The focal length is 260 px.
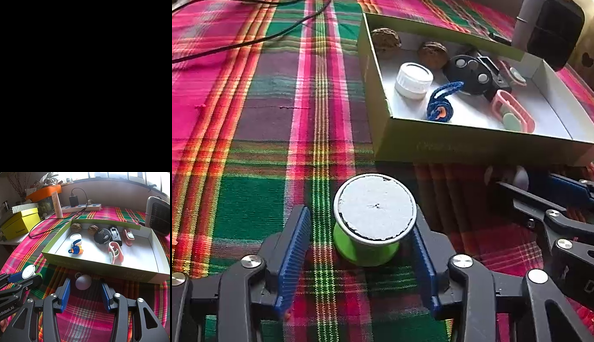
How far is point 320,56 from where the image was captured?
0.21m

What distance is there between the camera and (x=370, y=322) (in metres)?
0.10

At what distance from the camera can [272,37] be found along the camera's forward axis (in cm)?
20.4

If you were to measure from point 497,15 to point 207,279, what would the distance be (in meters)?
0.67

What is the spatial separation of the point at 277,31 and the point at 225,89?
0.10 m

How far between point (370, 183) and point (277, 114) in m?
0.09

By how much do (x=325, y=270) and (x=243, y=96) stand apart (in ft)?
0.43

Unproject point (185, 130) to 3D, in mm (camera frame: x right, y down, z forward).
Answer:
(-127, -23, 132)

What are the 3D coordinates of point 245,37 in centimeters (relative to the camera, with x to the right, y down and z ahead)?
(-13.3, -12.9, 20.3)

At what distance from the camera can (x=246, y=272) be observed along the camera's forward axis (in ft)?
0.23

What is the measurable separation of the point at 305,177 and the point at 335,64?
0.376 feet

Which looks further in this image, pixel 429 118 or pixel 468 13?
pixel 468 13

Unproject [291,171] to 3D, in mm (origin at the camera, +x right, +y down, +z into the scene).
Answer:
(-50, 1, 139)

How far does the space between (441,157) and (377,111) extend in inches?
1.90

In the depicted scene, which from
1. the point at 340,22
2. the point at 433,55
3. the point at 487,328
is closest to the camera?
the point at 487,328

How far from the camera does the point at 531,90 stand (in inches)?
10.85

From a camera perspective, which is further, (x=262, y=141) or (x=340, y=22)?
(x=340, y=22)

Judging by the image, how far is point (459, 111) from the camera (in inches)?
8.17

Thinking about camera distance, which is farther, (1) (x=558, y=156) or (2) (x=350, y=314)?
(1) (x=558, y=156)

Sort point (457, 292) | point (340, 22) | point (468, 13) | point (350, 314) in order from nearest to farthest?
point (457, 292) < point (350, 314) < point (340, 22) < point (468, 13)

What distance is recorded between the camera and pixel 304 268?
112 mm

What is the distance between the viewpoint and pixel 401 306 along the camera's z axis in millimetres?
113

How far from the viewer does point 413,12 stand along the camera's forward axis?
33.5cm
